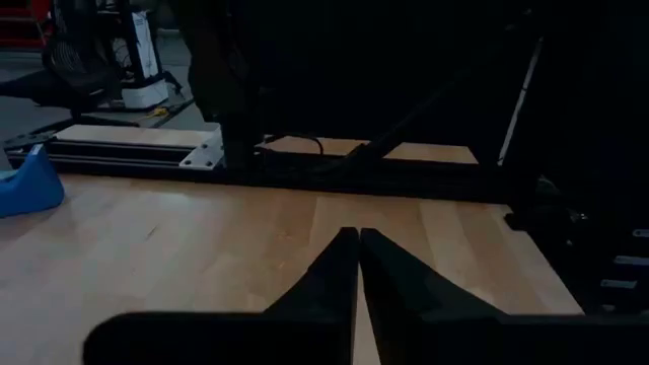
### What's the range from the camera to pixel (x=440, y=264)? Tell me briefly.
I'd estimate 32.9cm.

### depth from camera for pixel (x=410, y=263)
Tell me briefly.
Maybe 7.7cm.

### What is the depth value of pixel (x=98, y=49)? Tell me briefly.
Somewhere near 222.9cm.

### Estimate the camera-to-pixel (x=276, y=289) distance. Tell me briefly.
Approximately 29.4cm.

